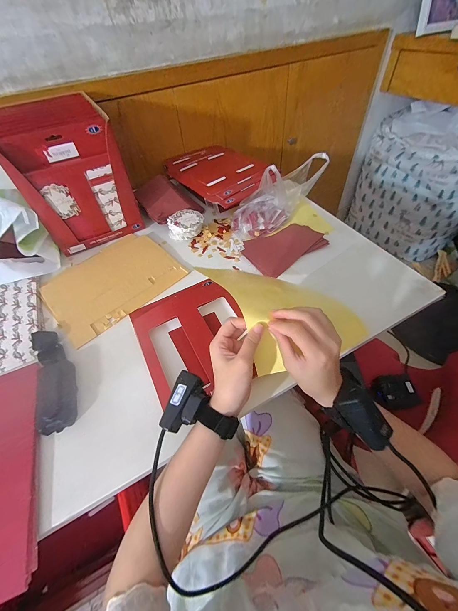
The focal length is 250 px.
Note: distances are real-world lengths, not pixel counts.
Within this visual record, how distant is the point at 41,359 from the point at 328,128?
1.319m

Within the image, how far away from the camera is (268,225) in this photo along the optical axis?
2.021 feet

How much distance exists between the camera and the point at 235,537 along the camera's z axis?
0.377 meters

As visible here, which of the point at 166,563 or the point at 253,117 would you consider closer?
the point at 166,563

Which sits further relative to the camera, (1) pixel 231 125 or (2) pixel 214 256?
(1) pixel 231 125

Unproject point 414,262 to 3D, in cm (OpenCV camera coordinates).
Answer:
(93.7, -21.5, 127.3)

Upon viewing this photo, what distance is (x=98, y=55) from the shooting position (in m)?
0.590

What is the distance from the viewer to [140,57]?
24.81 inches

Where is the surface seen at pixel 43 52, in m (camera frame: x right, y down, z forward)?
(-0.404, -0.551, 0.548)

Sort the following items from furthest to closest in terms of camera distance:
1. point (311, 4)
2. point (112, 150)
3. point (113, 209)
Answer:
1. point (311, 4)
2. point (113, 209)
3. point (112, 150)

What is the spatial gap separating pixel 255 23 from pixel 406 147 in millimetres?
781

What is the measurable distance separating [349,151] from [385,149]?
0.150m

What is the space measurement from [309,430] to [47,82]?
93.1 cm

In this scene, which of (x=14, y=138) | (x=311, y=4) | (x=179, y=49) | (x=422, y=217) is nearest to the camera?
(x=14, y=138)

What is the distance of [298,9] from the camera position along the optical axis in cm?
74.0

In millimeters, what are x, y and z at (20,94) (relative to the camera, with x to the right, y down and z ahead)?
(-459, -465, 556)

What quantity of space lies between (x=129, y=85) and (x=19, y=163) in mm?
372

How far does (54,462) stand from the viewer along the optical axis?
350 mm

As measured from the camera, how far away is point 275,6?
701 mm

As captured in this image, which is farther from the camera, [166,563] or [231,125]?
[231,125]

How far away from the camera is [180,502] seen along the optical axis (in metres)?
0.272

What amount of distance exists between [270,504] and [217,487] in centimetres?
8.8

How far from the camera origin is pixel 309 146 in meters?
1.095
